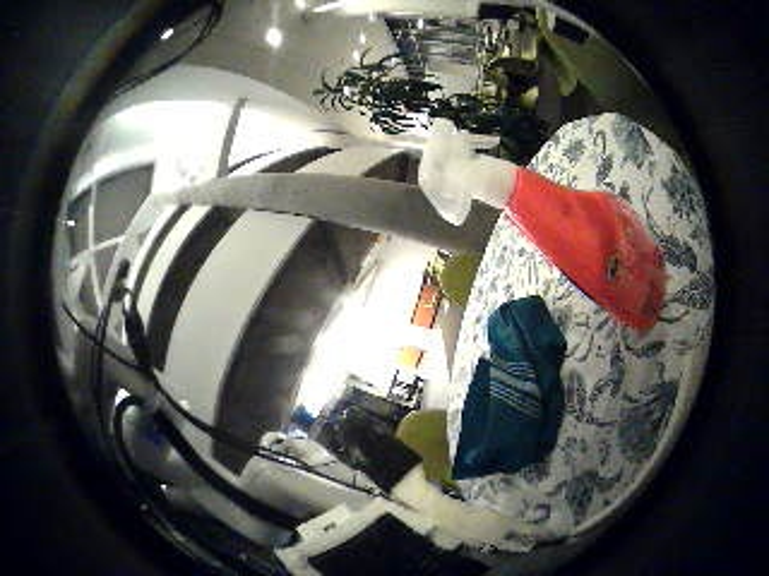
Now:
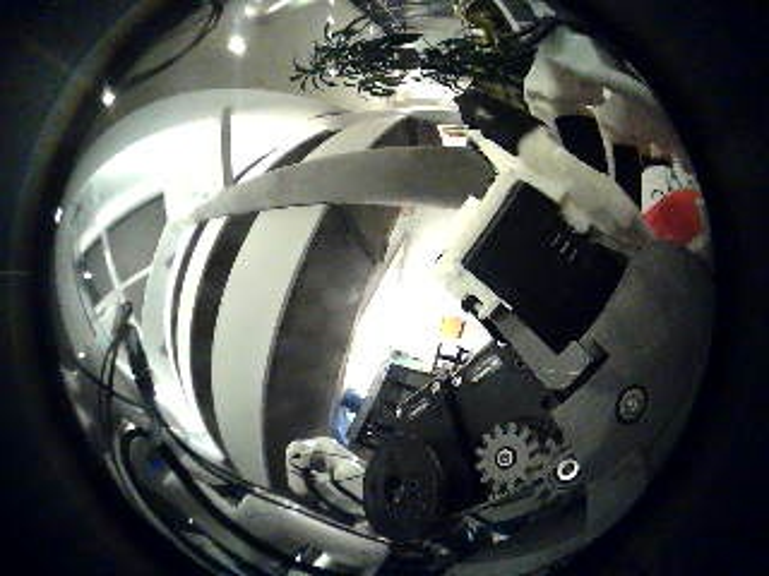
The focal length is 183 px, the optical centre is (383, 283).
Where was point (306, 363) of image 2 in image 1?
[264, 370]
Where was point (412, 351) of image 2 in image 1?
[366, 377]
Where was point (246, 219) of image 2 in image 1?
[231, 214]
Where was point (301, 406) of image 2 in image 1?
[253, 414]
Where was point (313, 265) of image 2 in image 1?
[289, 274]
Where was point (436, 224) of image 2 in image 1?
[409, 256]
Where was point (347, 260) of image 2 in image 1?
[321, 275]
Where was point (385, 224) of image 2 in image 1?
[362, 247]
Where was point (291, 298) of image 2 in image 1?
[262, 303]
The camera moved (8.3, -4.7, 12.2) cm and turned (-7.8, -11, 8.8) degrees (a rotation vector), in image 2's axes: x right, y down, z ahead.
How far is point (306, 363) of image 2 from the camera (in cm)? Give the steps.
Match in image 1: (264, 370)
Lens distortion: too large to triangulate
Depth ≈ 218.9 cm
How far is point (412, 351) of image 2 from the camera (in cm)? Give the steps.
Match in image 1: (366, 377)
Lens distortion: small
With the camera's turn undone = (366, 377) rotated by (7.8, 11, -8.8) degrees = (413, 347)
Parallax in y = 347 − 351 = -4 px, too small to triangulate
Depth ≈ 495.5 cm
